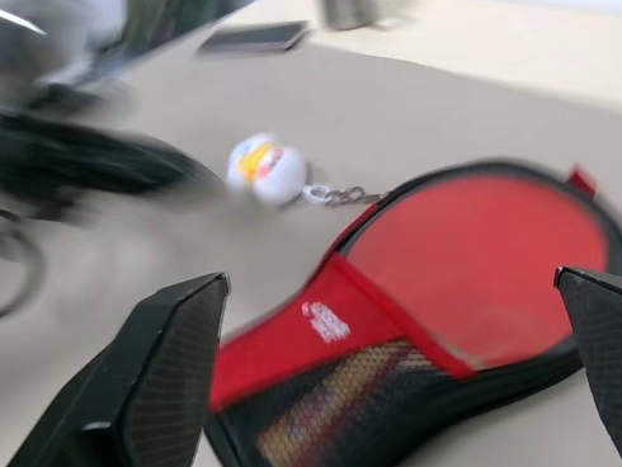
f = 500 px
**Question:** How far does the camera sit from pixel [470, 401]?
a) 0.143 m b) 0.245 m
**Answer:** b) 0.245 m

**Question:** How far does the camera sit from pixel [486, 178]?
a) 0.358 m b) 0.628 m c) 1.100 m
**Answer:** a) 0.358 m

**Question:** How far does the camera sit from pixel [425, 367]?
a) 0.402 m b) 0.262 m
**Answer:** b) 0.262 m

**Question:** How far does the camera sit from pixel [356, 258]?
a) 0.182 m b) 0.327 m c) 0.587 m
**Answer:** b) 0.327 m

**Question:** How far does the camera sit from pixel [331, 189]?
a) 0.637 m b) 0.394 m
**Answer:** b) 0.394 m

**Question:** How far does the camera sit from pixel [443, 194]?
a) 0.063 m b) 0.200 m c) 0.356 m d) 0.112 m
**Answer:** c) 0.356 m

